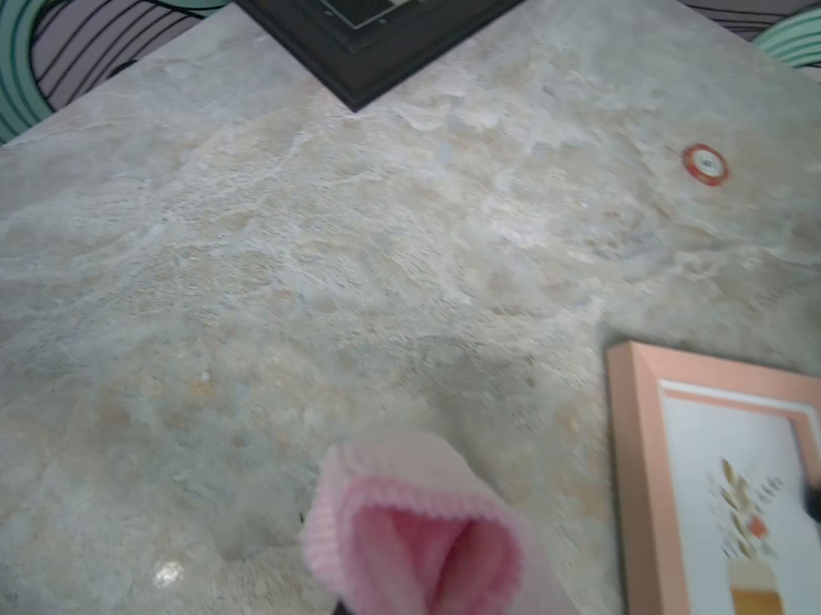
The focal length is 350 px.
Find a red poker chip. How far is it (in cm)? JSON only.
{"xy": [705, 163], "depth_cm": 29.5}
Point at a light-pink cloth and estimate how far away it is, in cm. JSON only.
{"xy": [414, 543], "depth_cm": 7.2}
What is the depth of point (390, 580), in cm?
6.4
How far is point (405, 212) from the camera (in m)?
0.238
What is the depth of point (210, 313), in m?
0.199
